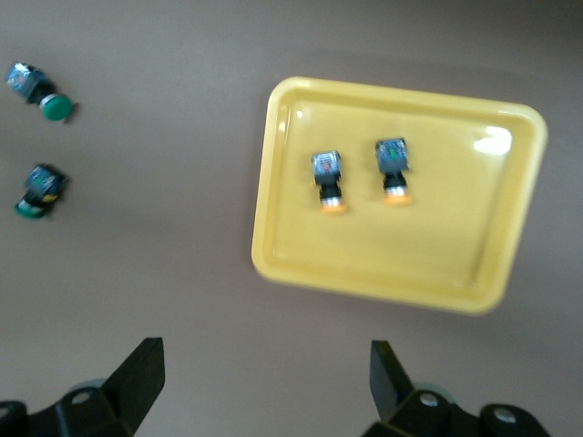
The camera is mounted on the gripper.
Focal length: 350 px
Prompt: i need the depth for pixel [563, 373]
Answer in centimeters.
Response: around 48.8 centimeters

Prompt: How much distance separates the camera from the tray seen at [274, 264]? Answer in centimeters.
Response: around 49.1 centimeters

